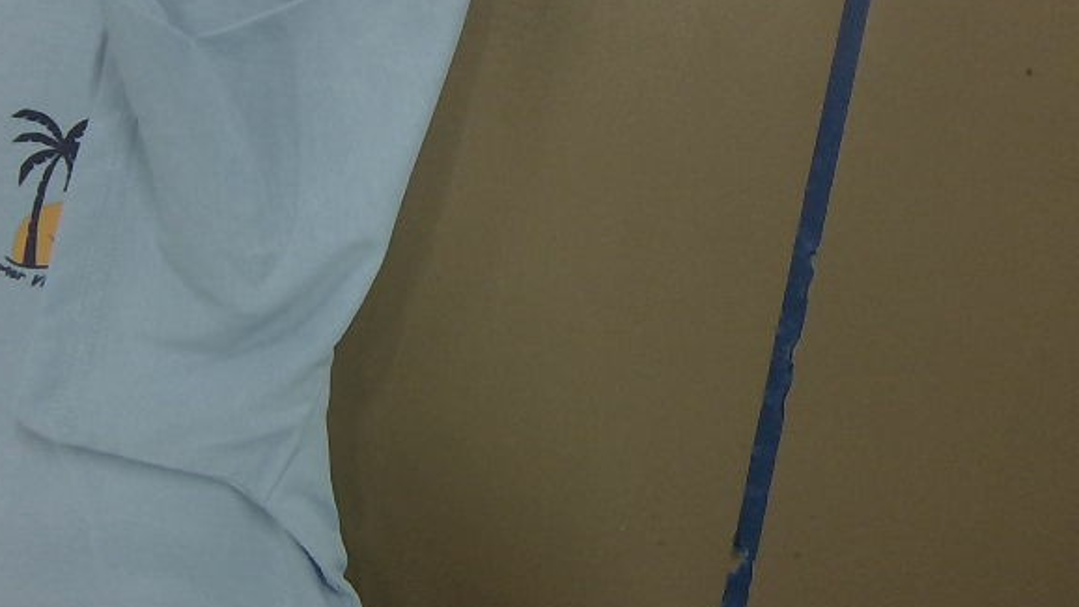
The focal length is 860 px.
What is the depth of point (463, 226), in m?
0.338
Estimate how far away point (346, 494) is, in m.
0.334
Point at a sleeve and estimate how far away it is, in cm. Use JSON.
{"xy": [247, 157], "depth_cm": 33.0}
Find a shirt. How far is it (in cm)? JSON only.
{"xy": [176, 6], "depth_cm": 33.2}
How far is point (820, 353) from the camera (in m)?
0.343
